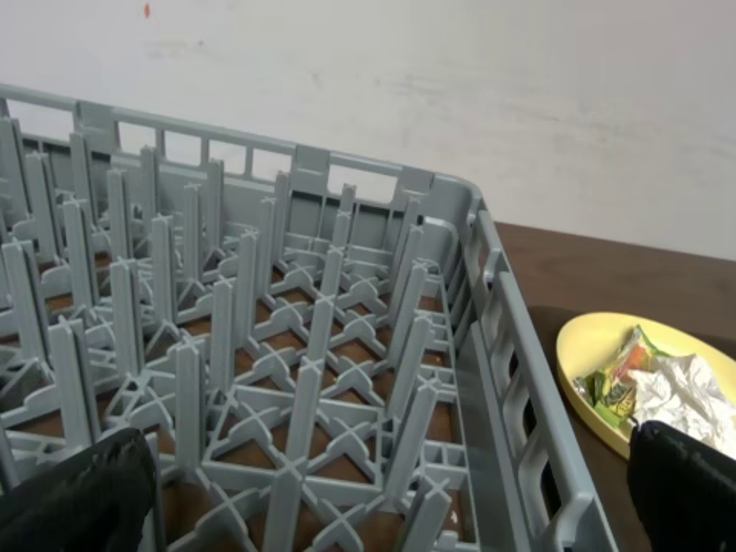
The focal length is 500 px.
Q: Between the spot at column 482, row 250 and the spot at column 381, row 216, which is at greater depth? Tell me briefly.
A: The spot at column 381, row 216 is further.
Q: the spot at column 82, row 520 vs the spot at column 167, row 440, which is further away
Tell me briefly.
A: Probably the spot at column 167, row 440.
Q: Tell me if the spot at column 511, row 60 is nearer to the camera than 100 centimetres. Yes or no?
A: yes
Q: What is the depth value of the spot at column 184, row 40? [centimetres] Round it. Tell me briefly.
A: I'd say 52 centimetres.
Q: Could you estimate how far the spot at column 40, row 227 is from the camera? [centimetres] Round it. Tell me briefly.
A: 40 centimetres from the camera.
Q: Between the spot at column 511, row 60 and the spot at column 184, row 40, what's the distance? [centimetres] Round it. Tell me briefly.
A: Estimated: 35 centimetres.
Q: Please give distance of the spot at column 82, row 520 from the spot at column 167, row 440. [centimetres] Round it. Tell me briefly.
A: roughly 22 centimetres
